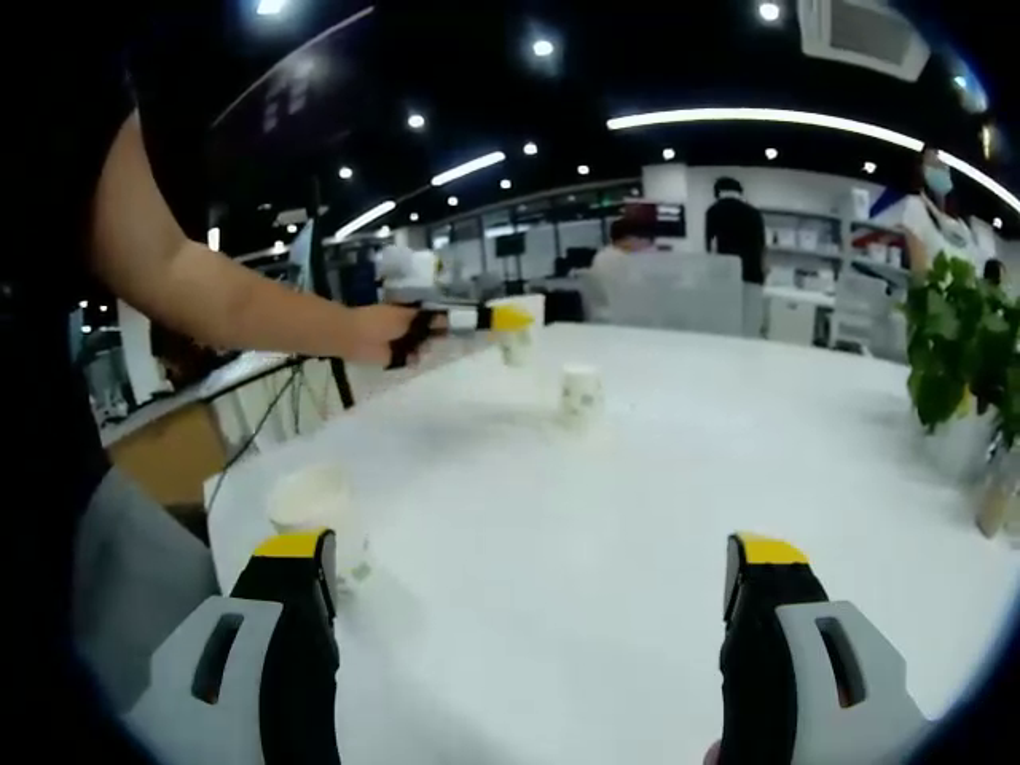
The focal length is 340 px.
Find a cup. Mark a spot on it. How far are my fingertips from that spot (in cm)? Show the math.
Where the fingertips would meet: pixel (555, 526), depth: about 12.8 cm
Cup: pixel (582, 399), depth: about 46.3 cm
Forward = object depth - fingertip depth = 46.3 - 12.8 = 33.5 cm
Right of the fingertips: about 6.5 cm
Down from the fingertips: about -4.0 cm
Straight-line distance = sqrt(forward^2 + right^2 + down^2) = sqrt(33.5^2 + 6.5^2 + (-4.0)^2) = 34.4 cm
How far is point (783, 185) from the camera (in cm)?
311.8
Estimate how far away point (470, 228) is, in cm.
541.6
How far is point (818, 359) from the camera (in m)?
0.65
